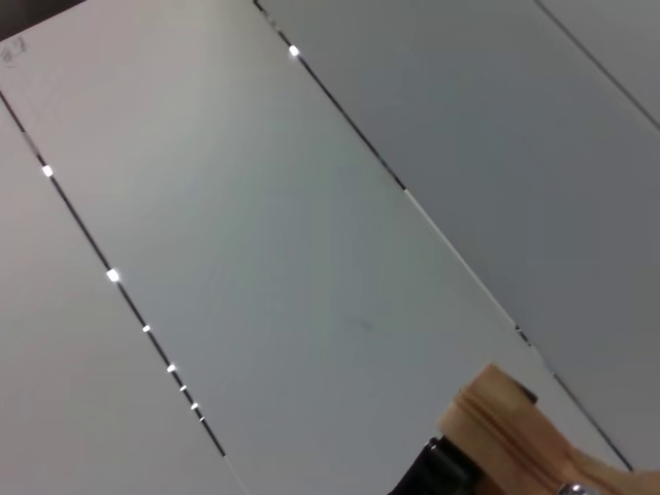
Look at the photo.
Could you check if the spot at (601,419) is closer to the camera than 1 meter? Yes
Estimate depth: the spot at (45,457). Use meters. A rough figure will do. 0.74 meters
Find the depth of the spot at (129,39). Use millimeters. 940 millimeters
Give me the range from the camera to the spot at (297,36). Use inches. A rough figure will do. 36 inches
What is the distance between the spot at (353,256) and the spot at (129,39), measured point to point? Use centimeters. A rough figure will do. 47 centimeters
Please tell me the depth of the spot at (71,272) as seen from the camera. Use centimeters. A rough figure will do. 82 centimeters
